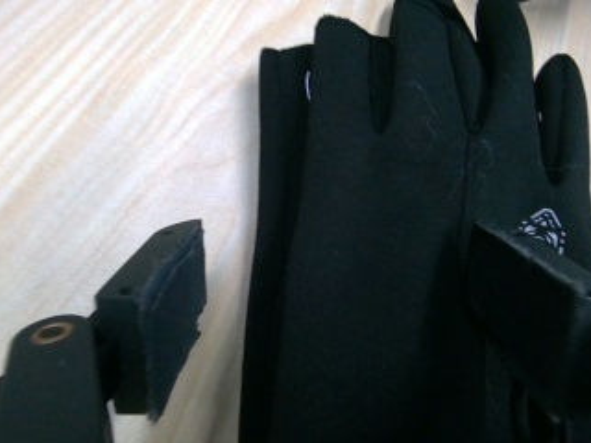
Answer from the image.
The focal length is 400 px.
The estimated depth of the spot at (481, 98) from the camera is 143 mm.
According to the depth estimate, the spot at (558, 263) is 73 mm from the camera.
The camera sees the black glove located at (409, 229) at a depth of 104 mm.
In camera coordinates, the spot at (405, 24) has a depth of 151 mm.
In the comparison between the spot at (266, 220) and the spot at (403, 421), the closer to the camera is the spot at (403, 421).
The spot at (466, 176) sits 115 mm from the camera.
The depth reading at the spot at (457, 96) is 136 mm.
